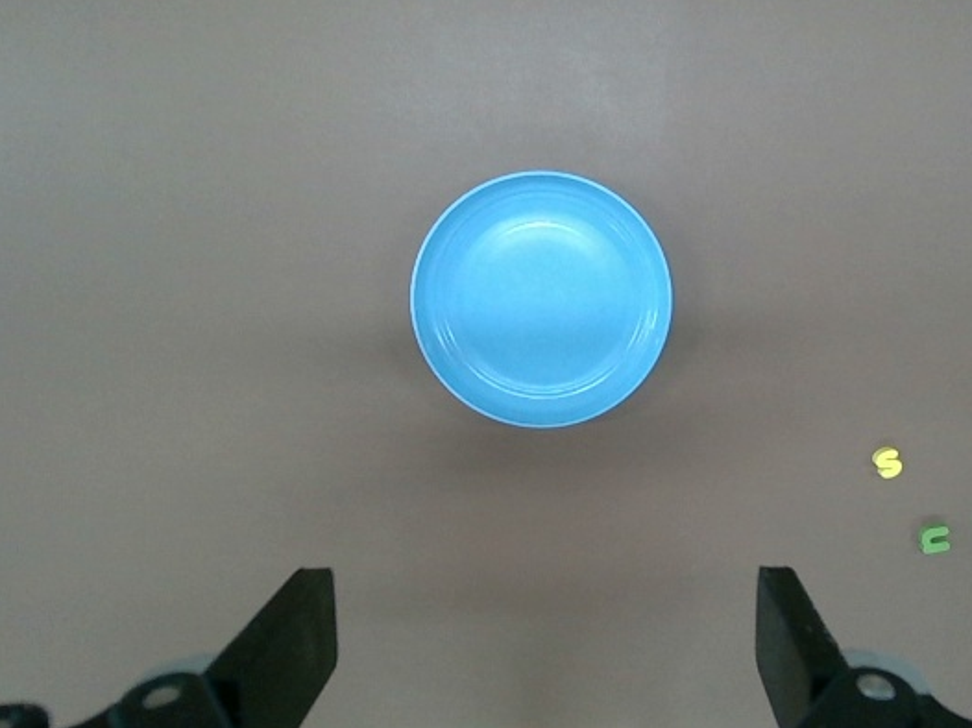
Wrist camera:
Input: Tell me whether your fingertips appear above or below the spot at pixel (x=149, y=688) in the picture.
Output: above
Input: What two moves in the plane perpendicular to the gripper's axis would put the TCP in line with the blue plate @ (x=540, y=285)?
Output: 32 millimetres left / 48 millimetres up
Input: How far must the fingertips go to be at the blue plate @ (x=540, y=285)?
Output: 409 millimetres
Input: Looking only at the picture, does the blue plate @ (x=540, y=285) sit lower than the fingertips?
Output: no
